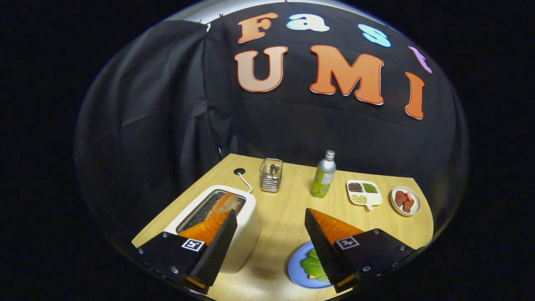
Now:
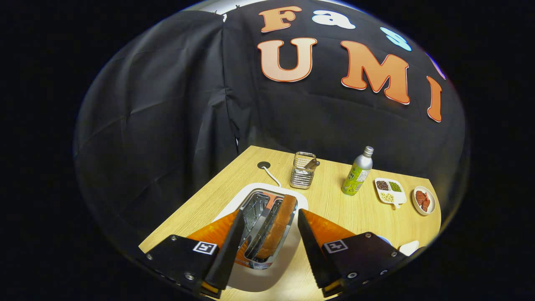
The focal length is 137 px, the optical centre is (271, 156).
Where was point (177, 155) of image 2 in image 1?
[164, 163]
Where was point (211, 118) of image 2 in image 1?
[194, 128]
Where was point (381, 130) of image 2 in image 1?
[354, 133]
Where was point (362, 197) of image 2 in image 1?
[332, 199]
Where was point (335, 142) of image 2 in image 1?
[309, 147]
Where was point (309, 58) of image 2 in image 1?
[280, 67]
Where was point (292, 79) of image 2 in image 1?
[265, 89]
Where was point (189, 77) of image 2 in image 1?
[173, 91]
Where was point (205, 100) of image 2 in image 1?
[188, 111]
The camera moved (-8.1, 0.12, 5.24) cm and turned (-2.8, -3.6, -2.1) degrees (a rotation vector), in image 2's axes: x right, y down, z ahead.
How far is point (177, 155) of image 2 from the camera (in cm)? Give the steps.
Match in image 1: (164, 163)
Lens distortion: too large to triangulate
Estimated depth ≈ 61.1 cm
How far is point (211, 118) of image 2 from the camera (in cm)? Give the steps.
Match in image 1: (194, 128)
Lens distortion: too large to triangulate
Estimated depth ≈ 74.7 cm
